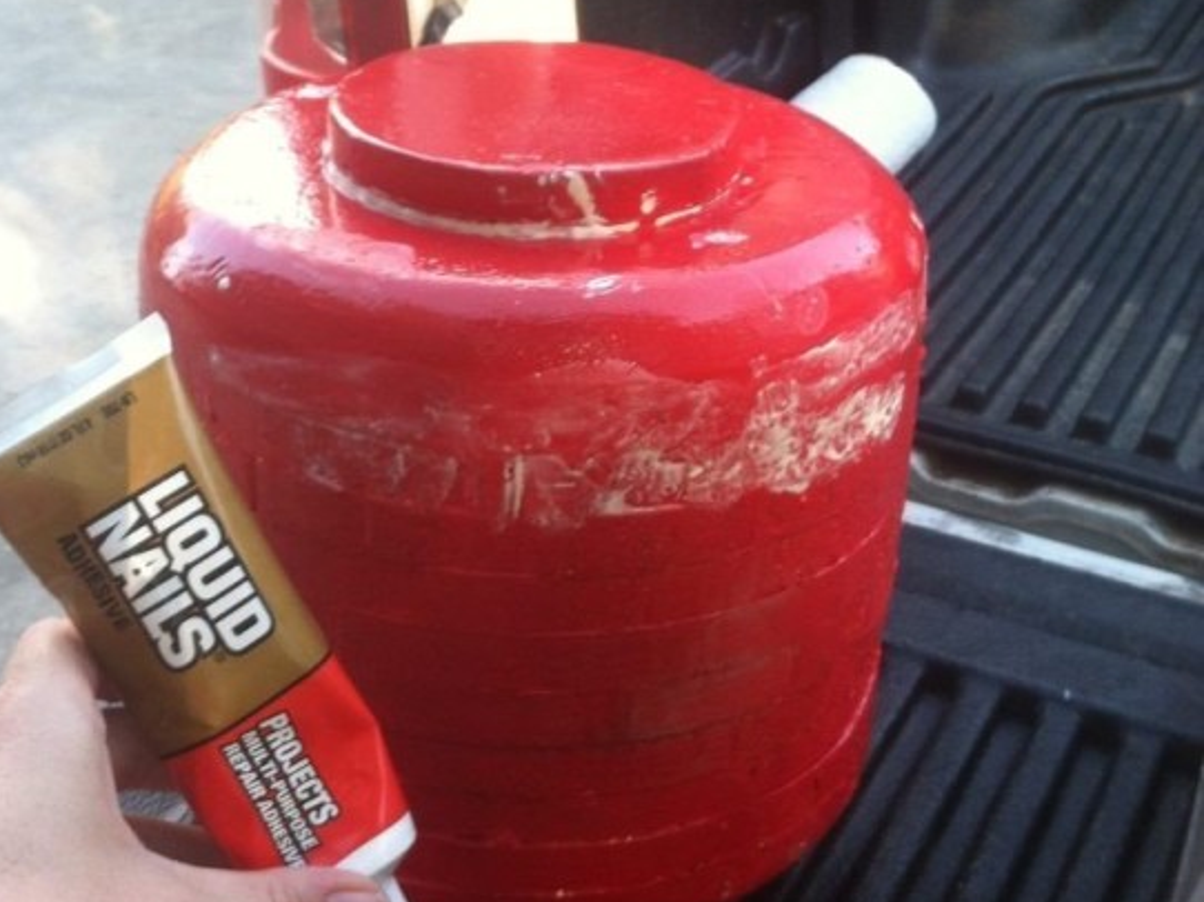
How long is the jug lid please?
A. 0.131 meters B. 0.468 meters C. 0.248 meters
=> A
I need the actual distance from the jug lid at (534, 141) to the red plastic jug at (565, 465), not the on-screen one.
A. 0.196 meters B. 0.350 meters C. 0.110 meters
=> C
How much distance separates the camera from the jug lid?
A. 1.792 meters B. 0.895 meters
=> B
